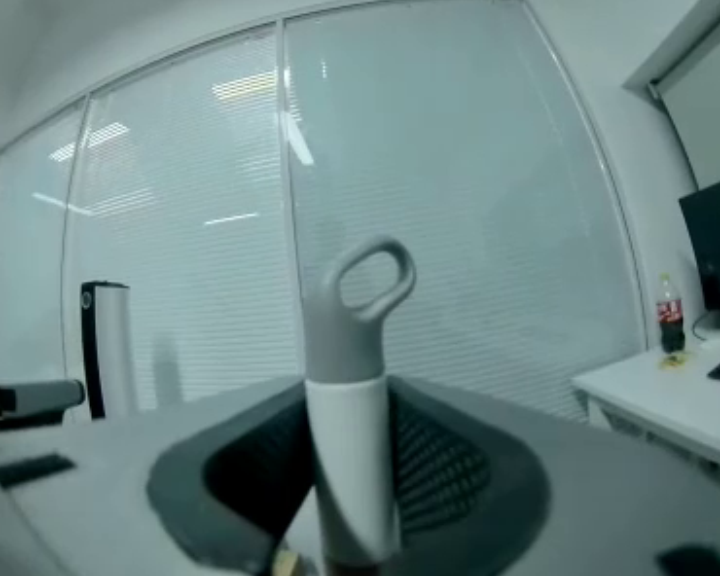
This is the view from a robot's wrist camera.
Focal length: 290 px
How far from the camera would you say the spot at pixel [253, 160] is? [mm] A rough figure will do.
929 millimeters
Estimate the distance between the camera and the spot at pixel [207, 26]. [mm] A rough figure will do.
949 millimeters
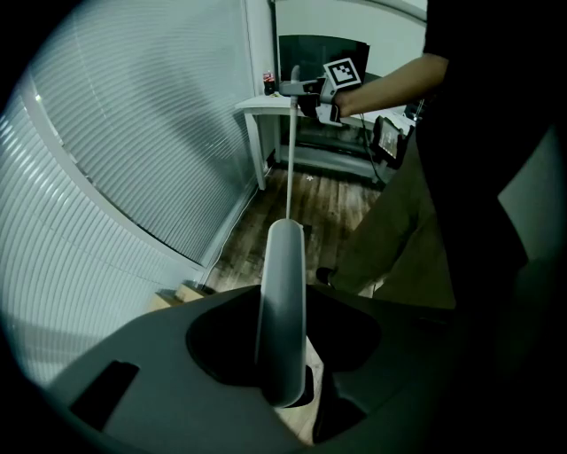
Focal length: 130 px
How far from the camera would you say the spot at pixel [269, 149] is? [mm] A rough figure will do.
1325 millimeters
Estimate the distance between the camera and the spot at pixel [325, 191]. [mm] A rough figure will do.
1206 millimeters
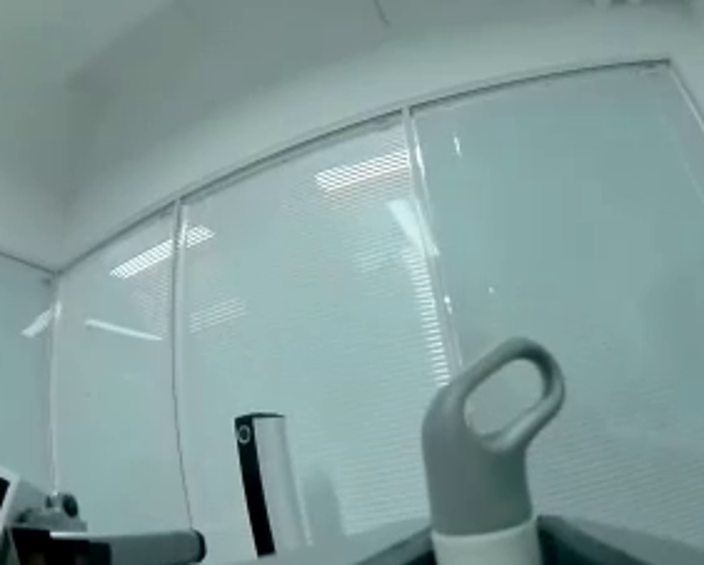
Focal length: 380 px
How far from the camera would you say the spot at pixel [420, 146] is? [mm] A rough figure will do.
1426 millimeters
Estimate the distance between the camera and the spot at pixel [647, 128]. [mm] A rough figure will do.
1054 millimeters
